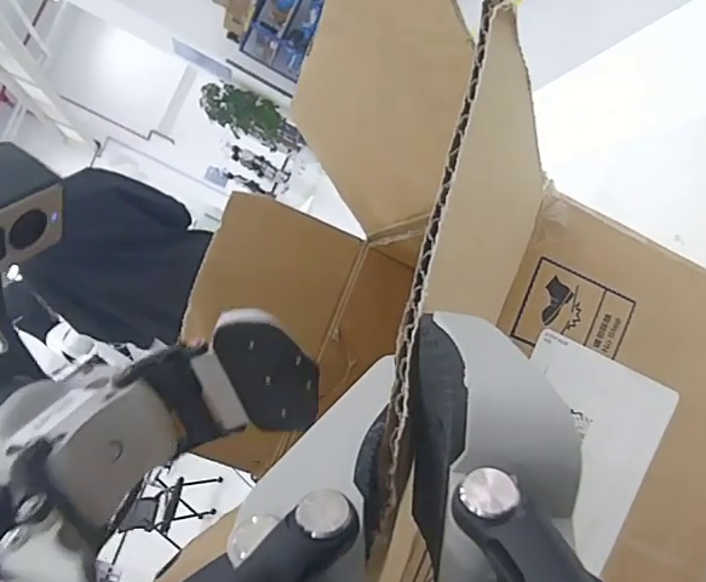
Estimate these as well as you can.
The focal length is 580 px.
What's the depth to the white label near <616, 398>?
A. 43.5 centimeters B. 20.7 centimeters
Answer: B.
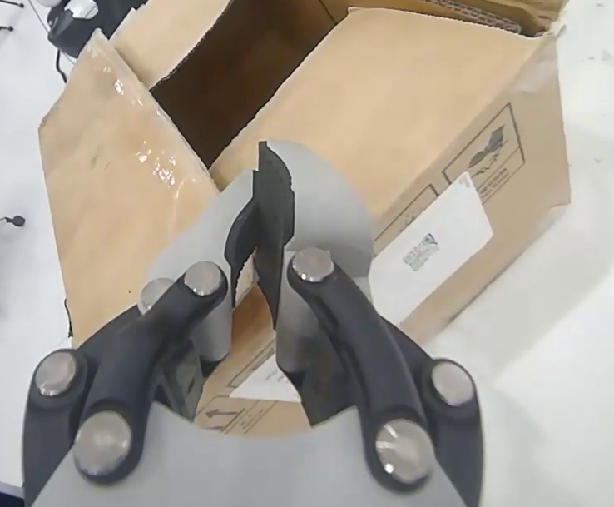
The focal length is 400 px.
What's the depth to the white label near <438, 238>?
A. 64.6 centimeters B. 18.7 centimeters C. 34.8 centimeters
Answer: B.
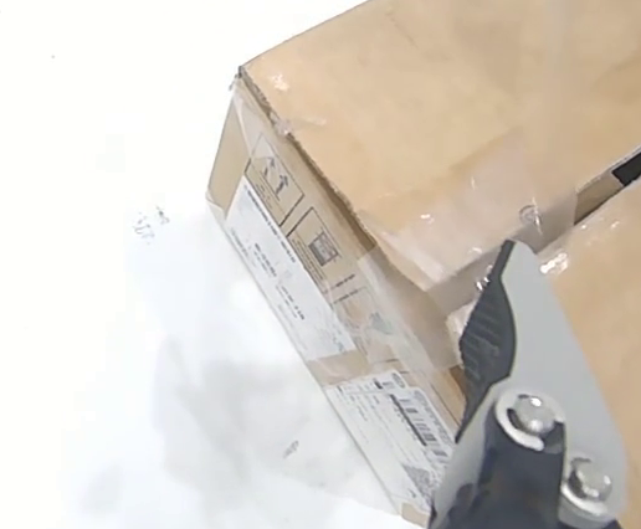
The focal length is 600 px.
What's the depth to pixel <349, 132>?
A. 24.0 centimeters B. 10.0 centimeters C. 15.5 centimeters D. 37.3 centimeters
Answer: A.
